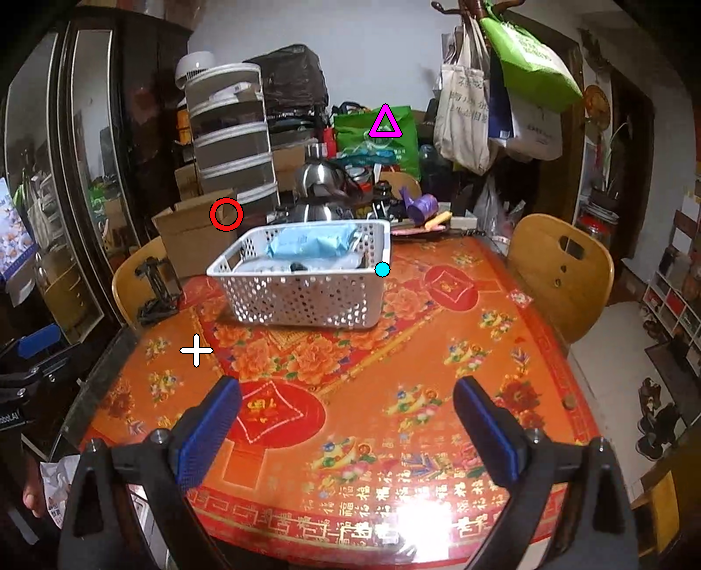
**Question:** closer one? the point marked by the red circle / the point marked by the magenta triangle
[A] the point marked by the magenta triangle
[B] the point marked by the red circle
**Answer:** [B]

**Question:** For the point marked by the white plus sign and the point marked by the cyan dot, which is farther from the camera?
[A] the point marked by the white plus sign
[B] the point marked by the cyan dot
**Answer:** [A]

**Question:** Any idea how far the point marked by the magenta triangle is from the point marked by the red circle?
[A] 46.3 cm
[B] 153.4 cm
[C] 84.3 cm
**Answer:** [C]

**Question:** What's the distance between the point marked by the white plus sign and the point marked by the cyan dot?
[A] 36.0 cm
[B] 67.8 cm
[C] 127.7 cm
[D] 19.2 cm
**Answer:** [A]

